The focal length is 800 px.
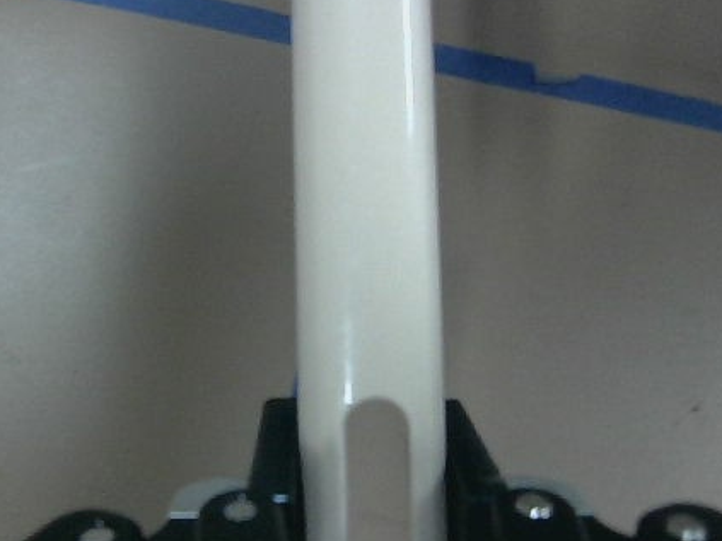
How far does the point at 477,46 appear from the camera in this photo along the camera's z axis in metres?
0.284

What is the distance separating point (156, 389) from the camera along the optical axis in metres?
0.298

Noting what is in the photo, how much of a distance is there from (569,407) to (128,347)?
6.69 inches

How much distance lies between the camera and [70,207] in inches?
11.04

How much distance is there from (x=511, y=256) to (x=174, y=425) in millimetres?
142

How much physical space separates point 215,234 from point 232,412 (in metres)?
0.069

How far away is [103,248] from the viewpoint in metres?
0.285

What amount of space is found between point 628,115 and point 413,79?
177 mm

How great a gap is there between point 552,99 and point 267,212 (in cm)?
11.0

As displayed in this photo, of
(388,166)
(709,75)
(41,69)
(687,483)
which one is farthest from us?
(687,483)

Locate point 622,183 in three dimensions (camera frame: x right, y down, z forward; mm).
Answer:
(95, -32, 299)

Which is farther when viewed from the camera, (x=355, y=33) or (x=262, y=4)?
(x=262, y=4)

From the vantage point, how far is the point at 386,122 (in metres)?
0.141

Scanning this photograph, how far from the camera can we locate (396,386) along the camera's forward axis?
14.0cm

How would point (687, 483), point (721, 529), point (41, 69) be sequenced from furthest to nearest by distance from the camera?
point (687, 483)
point (41, 69)
point (721, 529)

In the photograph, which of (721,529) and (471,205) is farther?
(471,205)

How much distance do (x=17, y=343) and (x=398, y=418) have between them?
199 millimetres

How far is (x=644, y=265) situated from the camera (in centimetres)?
30.7

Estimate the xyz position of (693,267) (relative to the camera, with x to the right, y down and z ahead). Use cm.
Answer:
(12.5, -0.1, 30.9)

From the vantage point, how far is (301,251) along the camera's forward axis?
14.5 centimetres

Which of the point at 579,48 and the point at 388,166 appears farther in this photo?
the point at 579,48

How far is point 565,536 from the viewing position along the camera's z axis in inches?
4.24

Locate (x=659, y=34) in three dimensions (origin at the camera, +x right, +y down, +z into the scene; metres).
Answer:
(0.106, -0.084, 0.289)
